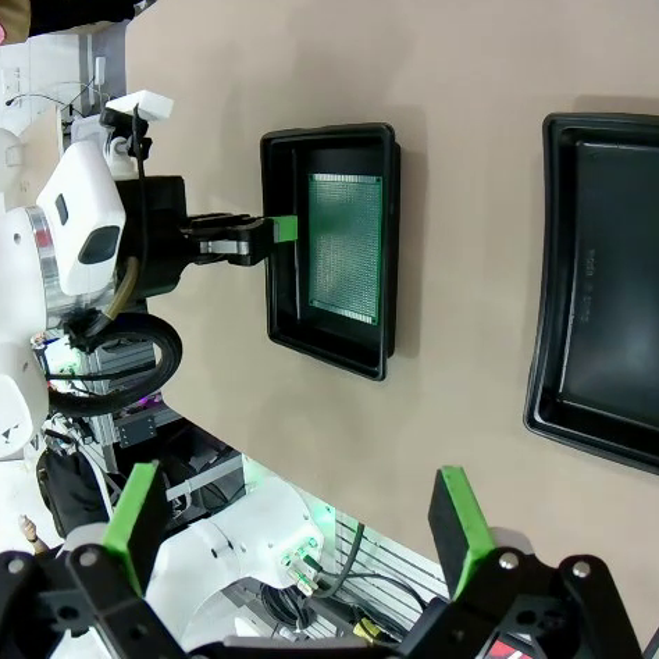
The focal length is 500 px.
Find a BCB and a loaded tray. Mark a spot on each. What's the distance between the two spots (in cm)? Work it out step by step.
BCB: at (344, 246), depth ≈ 40.9 cm
Loaded tray: at (327, 348), depth ≈ 42.2 cm
Gap across the image ≈ 8.6 cm
Depth gap = 42.2 − 40.9 = 1.3 cm
Total distance = √(gap across the image² + depth gap²) = √(8.6² + 1.3²) = 8.7 cm
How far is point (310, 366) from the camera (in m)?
0.482
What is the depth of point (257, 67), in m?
0.428
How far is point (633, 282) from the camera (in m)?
0.240
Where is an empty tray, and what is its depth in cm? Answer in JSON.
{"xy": [638, 296], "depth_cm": 23.9}
